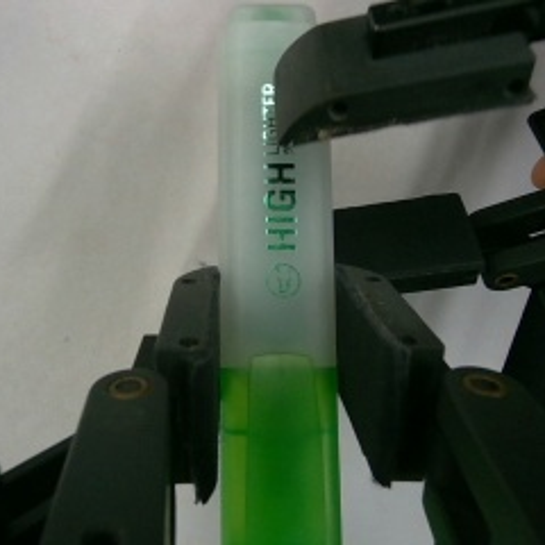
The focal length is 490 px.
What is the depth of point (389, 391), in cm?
7.2
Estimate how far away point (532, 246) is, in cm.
12.0
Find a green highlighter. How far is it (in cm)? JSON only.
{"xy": [278, 328], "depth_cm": 8.5}
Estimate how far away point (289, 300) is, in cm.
8.6
